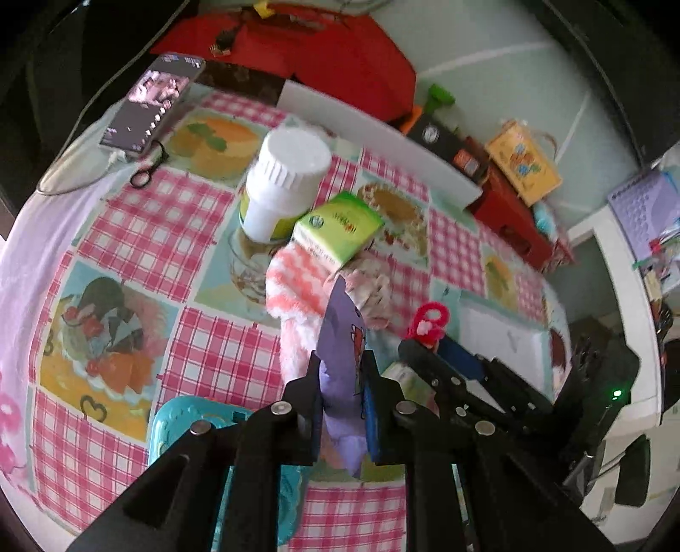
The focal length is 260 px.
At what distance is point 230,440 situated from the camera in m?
0.067

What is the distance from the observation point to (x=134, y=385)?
0.141 m

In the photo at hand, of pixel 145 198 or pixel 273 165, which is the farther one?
pixel 145 198

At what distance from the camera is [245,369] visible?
7.35 inches

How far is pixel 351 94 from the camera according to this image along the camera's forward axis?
318 millimetres

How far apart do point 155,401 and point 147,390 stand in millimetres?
10

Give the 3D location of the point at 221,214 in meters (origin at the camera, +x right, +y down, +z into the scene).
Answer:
(-0.112, -0.074, 0.222)

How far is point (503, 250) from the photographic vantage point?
0.439 m

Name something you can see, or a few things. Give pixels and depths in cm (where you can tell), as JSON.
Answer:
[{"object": "green tissue pack", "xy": [338, 229], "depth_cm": 19.3}, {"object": "white bottle", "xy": [285, 183], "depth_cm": 15.8}, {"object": "teal basket", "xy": [174, 419], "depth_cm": 8.9}, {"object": "phone", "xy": [153, 102]}, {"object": "pink striped fluffy cloth", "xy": [298, 285], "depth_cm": 18.3}, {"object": "purple cartoon pouch", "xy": [344, 340]}]

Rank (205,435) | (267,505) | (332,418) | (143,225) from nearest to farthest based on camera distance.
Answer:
(267,505) < (205,435) < (332,418) < (143,225)

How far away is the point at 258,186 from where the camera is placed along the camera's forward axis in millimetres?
169

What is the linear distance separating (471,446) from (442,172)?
1.484 ft

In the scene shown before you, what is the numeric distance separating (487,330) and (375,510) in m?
0.274

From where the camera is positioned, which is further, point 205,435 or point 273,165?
point 273,165

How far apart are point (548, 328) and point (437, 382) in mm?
513

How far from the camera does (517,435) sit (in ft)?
0.371

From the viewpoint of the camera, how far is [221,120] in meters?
0.253

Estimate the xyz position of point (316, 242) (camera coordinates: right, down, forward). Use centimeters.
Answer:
(-1.6, -3.6, 18.7)
